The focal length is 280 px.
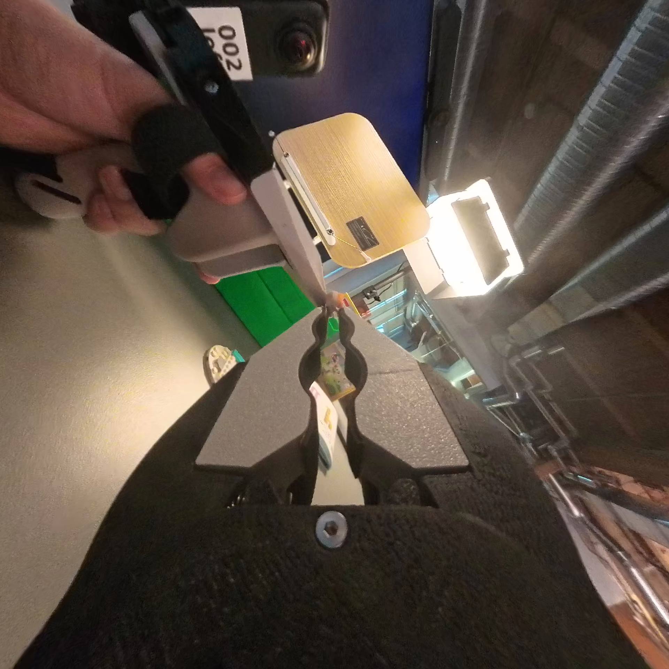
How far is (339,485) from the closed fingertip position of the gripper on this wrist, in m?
0.30

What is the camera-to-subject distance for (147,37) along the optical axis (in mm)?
119

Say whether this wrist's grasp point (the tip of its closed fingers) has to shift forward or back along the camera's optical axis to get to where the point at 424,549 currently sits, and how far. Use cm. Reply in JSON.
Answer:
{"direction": "back", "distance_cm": 10.6}

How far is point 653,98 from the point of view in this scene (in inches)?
56.07

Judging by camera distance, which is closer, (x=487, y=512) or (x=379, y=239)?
(x=487, y=512)

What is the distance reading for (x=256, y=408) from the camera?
0.260ft

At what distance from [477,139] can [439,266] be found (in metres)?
3.33

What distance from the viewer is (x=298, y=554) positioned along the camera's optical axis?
0.155 ft

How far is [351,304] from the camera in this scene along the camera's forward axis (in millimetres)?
602

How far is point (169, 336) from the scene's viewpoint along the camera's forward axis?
7.63 inches

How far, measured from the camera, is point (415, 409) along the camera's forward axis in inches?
3.09

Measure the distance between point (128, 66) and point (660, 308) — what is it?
12.144 ft

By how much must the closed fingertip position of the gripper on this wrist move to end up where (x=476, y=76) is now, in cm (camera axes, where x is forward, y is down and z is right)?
(230.9, -224.7, 124.6)

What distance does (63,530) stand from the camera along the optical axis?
9.0cm

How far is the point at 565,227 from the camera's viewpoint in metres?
2.35

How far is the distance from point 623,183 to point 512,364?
2.69m

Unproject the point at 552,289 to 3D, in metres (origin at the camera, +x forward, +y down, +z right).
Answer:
(3.325, -0.535, 2.582)

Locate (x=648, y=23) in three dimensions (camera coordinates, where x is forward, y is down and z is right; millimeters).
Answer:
(1306, -1445, 1463)

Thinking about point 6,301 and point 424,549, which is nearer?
point 424,549

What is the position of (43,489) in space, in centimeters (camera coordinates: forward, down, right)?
(9.1, 5.0, -9.5)

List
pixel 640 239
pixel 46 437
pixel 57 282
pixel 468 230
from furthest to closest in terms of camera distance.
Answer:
1. pixel 640 239
2. pixel 468 230
3. pixel 57 282
4. pixel 46 437

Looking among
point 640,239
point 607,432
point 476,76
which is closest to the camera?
point 640,239

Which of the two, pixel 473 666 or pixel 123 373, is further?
pixel 123 373

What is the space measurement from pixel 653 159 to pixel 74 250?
3408 millimetres

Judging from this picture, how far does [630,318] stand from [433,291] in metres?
2.93

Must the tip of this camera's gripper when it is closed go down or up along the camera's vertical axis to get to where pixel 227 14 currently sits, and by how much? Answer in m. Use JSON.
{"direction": "up", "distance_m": 0.152}

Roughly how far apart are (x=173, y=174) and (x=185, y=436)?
10.8 centimetres
